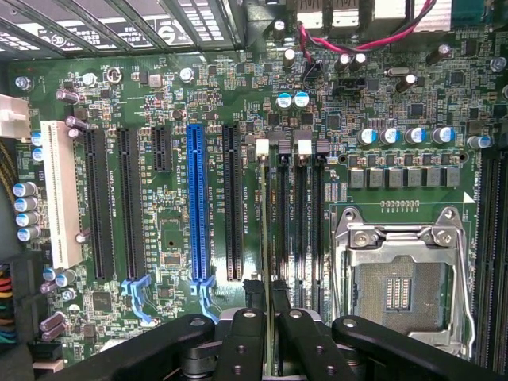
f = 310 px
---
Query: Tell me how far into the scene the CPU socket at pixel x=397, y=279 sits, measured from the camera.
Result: 182mm
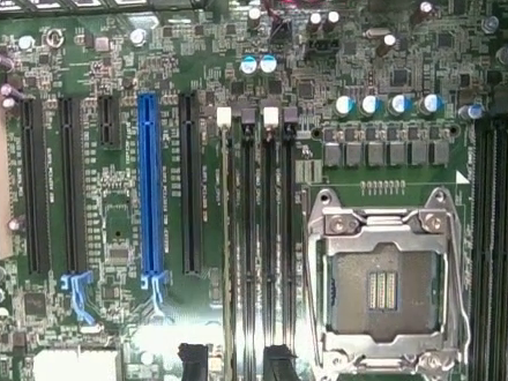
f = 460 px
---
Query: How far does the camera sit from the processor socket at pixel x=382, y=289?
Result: 232mm
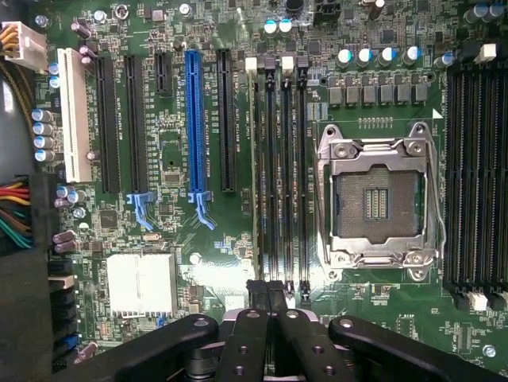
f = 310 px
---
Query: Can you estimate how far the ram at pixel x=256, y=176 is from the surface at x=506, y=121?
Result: 159mm
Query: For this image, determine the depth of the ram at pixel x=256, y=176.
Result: 208mm
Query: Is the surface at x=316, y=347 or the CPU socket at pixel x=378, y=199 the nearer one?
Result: the surface at x=316, y=347
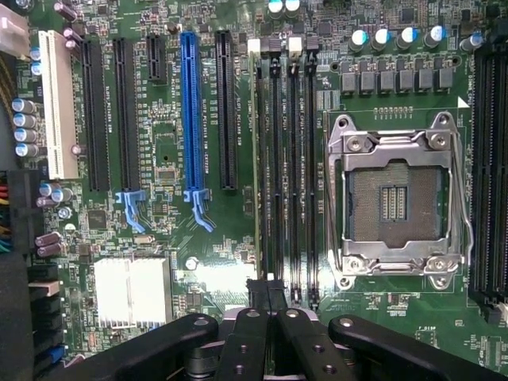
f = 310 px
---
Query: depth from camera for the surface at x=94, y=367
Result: 75mm
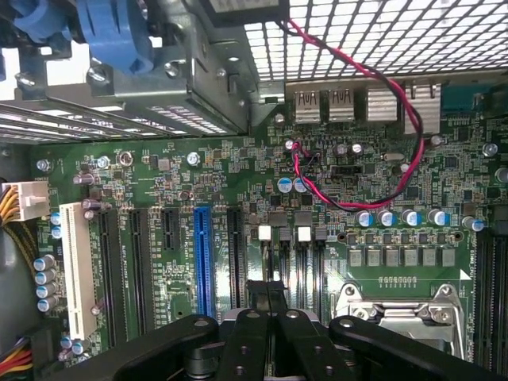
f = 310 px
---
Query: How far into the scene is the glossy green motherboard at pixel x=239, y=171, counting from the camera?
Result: 191mm
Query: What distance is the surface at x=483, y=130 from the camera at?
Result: 176mm
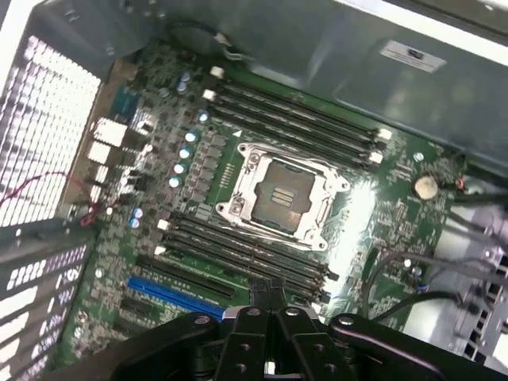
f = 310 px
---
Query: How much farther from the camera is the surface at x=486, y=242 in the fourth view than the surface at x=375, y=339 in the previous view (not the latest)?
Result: 86mm
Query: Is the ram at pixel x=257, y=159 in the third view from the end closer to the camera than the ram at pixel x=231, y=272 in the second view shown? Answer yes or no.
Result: yes
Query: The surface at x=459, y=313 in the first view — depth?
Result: 182mm
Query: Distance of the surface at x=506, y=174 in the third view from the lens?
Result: 196mm
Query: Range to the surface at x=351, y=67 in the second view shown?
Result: 233mm
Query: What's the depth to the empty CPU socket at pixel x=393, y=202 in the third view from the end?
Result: 180mm
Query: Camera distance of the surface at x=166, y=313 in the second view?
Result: 234mm
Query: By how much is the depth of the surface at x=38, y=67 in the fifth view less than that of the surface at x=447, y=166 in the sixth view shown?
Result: 190mm
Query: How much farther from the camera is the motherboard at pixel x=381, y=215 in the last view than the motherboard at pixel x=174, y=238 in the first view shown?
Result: 84mm
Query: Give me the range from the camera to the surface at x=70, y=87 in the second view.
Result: 232mm
